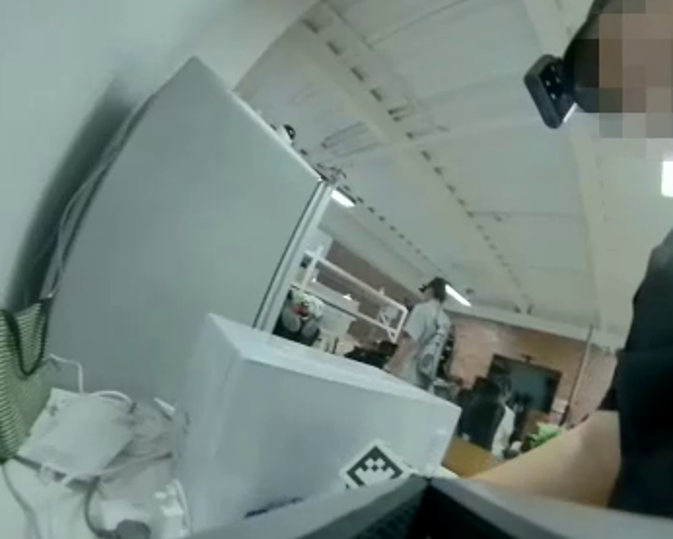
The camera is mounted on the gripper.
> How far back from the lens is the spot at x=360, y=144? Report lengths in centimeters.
Maybe 301.8 cm.
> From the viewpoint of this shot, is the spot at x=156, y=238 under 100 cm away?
Yes
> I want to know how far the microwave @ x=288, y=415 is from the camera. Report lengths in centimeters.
34.4 cm from the camera.
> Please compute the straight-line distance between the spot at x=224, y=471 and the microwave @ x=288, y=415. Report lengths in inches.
Close to 4.2 in.
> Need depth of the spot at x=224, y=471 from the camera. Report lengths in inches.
12.2 in, roughly.
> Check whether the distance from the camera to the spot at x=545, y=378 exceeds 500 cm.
No
